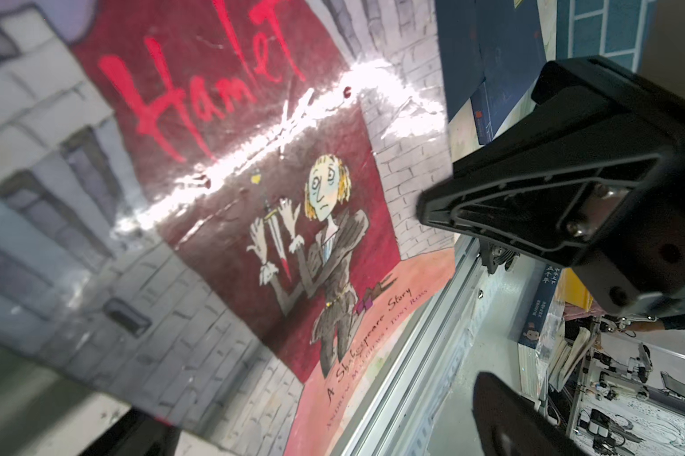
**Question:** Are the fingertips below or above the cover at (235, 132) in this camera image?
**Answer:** below

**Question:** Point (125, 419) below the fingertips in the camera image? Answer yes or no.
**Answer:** yes

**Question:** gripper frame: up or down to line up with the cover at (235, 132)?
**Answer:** up

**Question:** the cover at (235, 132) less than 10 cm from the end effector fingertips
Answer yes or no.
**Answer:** yes

